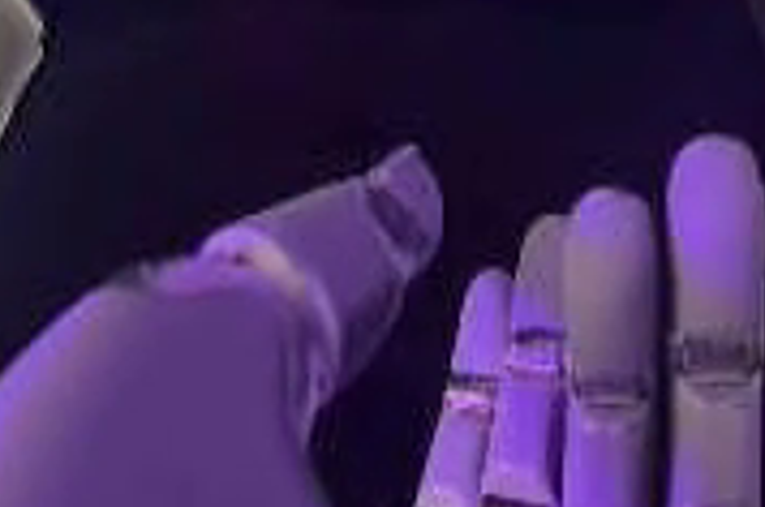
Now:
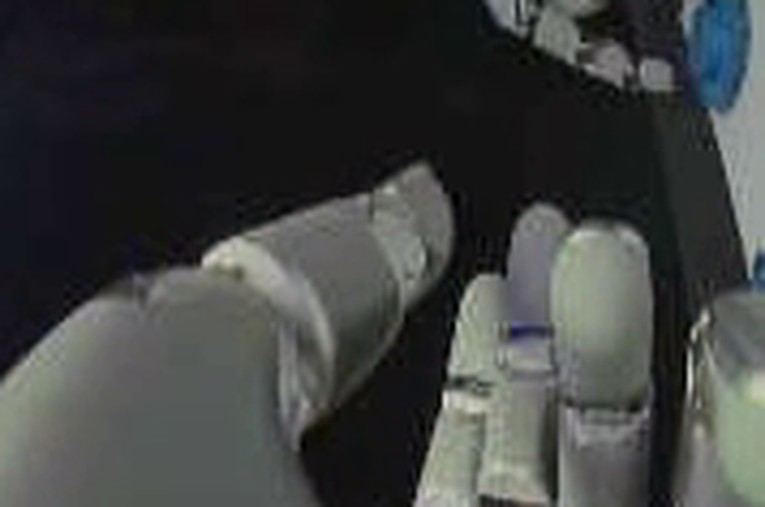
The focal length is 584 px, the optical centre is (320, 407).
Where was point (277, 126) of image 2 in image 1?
[351, 88]
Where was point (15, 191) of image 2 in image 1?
[85, 184]
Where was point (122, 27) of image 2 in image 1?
[177, 6]
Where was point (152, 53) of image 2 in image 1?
[212, 28]
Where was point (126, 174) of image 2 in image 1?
[199, 153]
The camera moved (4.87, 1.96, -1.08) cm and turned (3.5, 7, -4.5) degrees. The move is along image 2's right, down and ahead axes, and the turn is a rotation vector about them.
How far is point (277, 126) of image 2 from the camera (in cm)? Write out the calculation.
In image 1: (351, 88)
Lens distortion: too large to triangulate
Estimated depth ≈ 106.5 cm
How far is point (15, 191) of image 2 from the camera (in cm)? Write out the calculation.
In image 1: (85, 184)
Lens distortion: too large to triangulate
Estimated depth ≈ 127.3 cm
